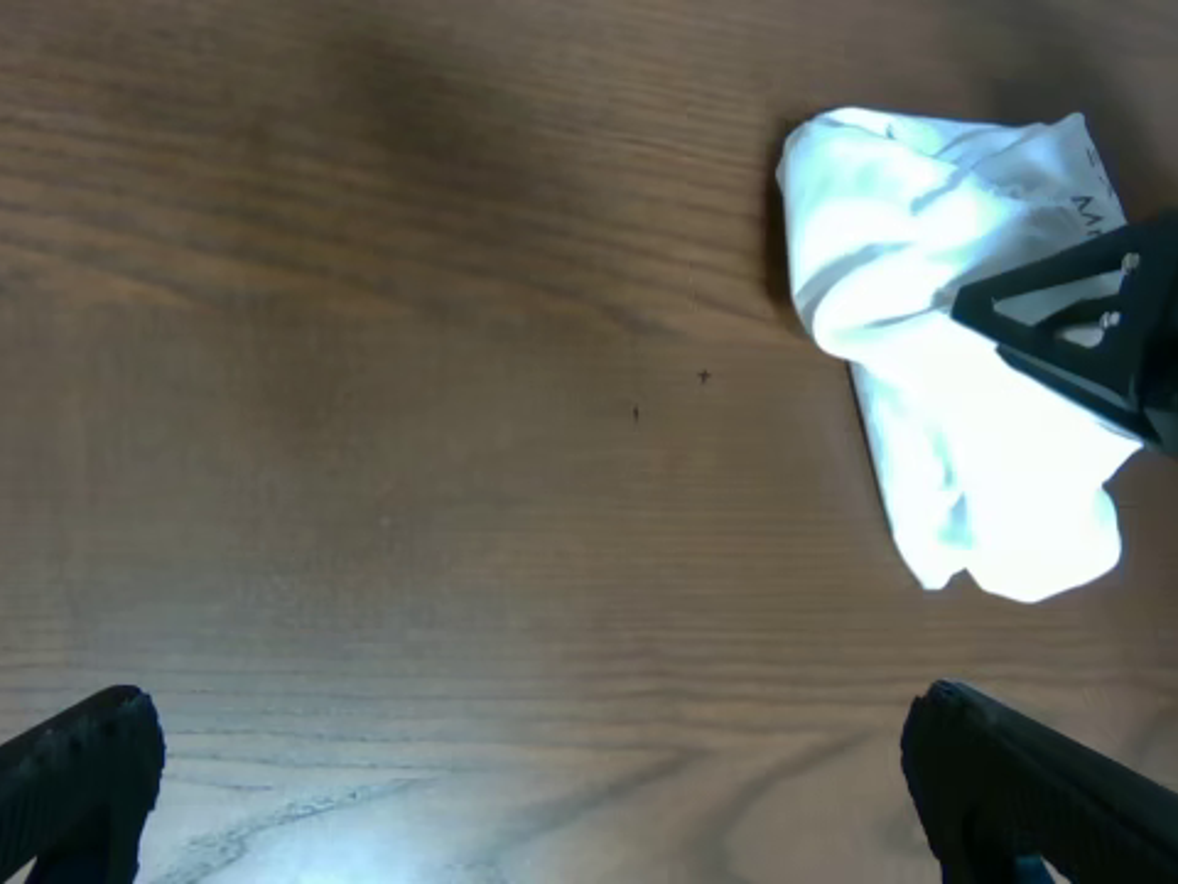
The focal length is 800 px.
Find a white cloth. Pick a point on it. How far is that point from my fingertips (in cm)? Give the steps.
Where the fingertips would meet: pixel (527, 726), depth ≈ 9.5 cm
White cloth: pixel (931, 200), depth ≈ 34.1 cm
Ahead = object depth − fingertip depth = 34.1 − 9.5 = 24.6 cm
Right of the fingertips ≈ 17.1 cm
Down from the fingertips ≈ -13.9 cm
Straight-line distance = √(ahead² + right² + down²) = √(24.6² + 17.1² + (-13.9)²) = 33.0 cm
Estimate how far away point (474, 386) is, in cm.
32.9
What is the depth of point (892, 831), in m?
0.36
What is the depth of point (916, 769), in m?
0.09
